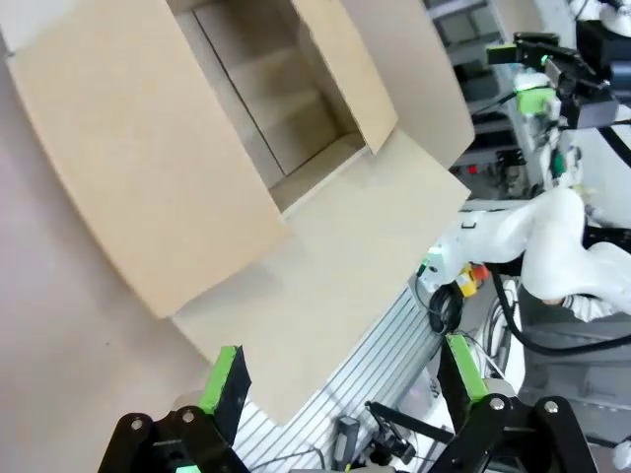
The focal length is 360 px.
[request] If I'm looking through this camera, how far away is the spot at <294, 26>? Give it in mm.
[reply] Close to 430 mm.
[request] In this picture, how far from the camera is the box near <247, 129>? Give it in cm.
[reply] Somewhere near 40.7 cm.
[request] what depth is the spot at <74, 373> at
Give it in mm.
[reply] Around 295 mm.
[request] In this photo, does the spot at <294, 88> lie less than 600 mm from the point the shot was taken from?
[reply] yes
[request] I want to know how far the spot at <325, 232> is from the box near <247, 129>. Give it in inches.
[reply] About 6.6 in apart.
